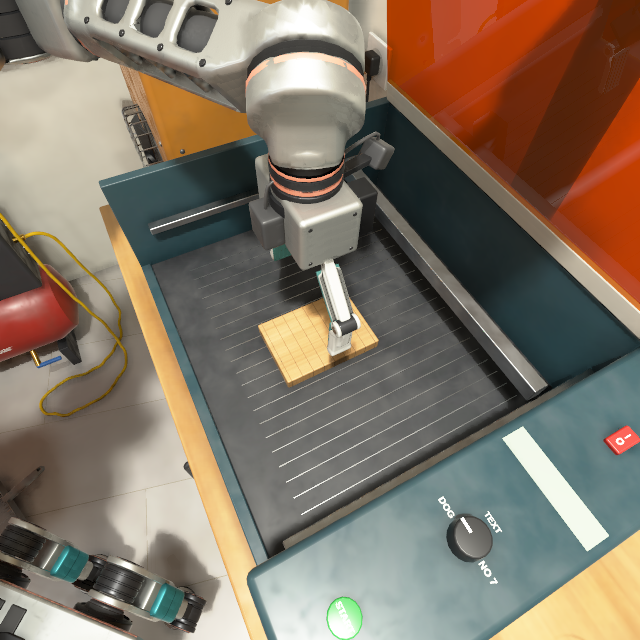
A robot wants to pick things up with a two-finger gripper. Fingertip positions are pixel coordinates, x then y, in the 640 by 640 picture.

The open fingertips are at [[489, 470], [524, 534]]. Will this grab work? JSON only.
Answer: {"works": false, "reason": "misses"}

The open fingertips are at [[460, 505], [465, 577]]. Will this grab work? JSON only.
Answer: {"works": true}

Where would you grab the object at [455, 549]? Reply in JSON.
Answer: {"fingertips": [[450, 505], [483, 576]]}

